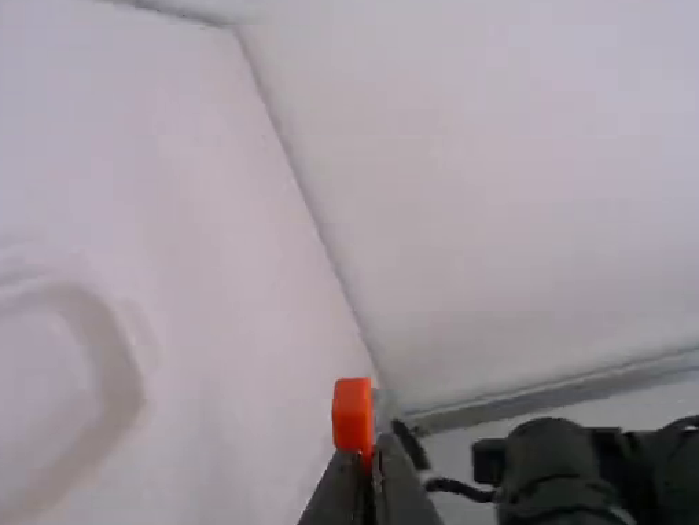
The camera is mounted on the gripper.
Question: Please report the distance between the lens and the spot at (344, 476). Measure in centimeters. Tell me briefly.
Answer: Roughly 7.7 centimetres.

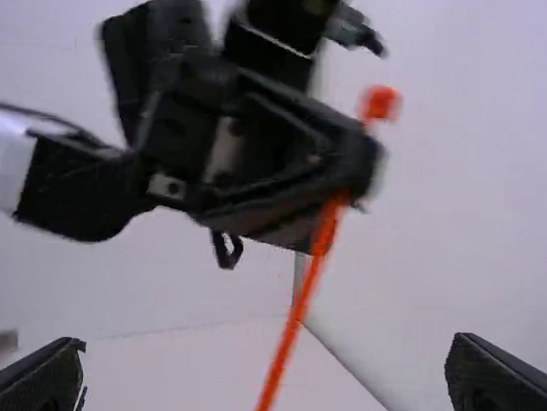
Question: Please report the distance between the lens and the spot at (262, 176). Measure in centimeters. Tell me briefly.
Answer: Roughly 15.2 centimetres.

